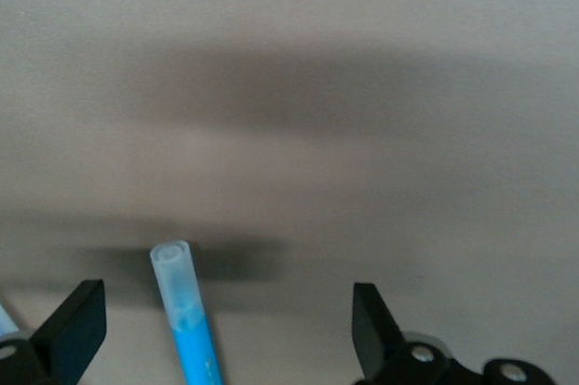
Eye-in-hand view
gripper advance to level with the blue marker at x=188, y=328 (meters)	0.011
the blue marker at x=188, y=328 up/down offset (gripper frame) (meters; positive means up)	-0.021
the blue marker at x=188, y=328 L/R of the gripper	left
